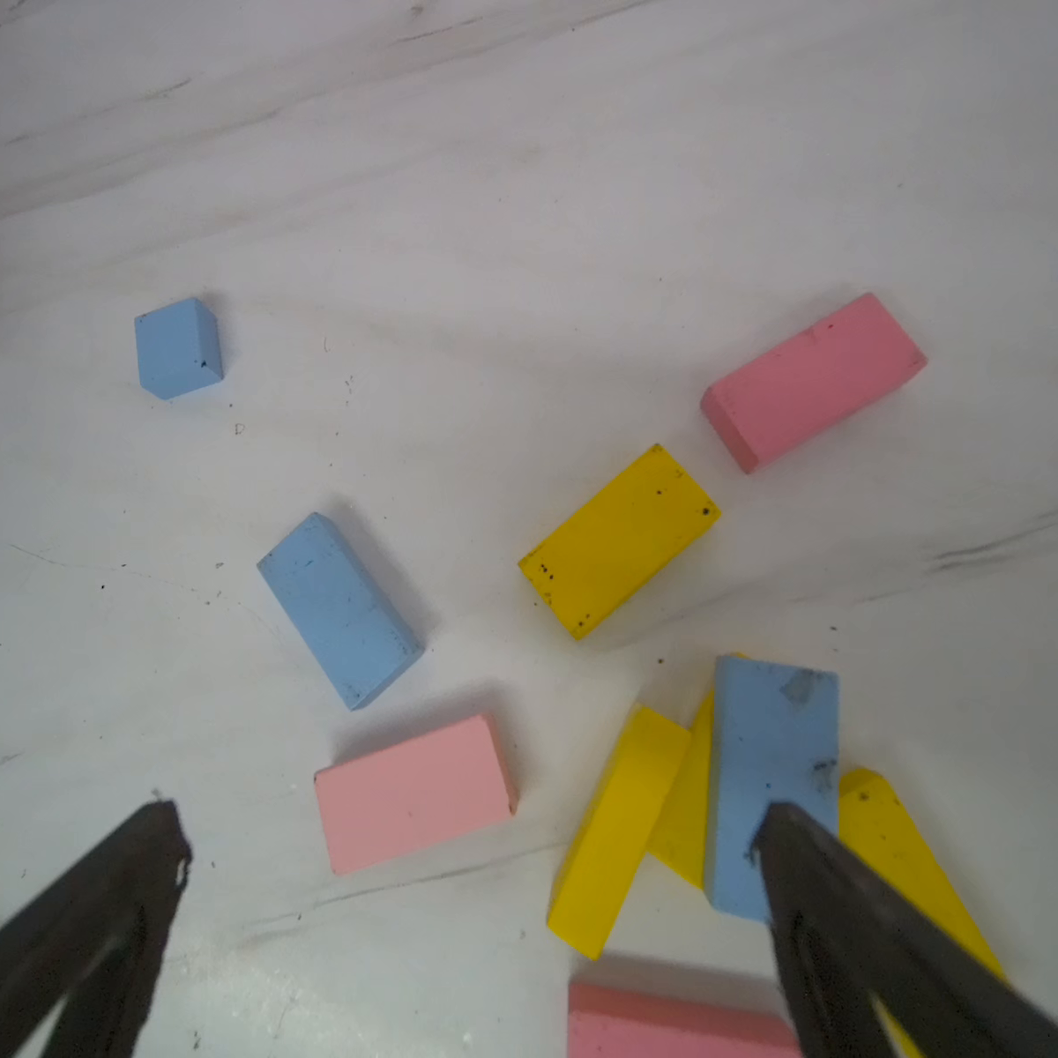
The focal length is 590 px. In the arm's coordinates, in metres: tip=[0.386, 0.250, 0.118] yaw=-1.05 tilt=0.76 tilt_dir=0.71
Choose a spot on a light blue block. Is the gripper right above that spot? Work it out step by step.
Light blue block: at (774, 770)
Spot straight below the gripper: (522, 768)
Offset right in the picture ≈ 0.069 m
Offset up in the picture ≈ 0.004 m
Picture right, in the arm's axes = (cos(yaw), sin(yaw)) = (cos(-1.05), sin(-1.05)) = (0.498, -0.867)
Picture up, in the arm's axes = (-sin(yaw), cos(yaw)) = (0.867, 0.498)
Move = offset right × picture right + offset up × picture up = 0.069 × (0.498, -0.867) + 0.004 × (0.867, 0.498) = (0.038, -0.058) m
Target = tip + move = (0.386, 0.250) + (0.038, -0.058) = (0.424, 0.192) m
Length of the move = √(0.038² + (-0.058)²) = 0.069 m
Lined up (within 0.02 m)? 0.069 ≥ 0.02, so no
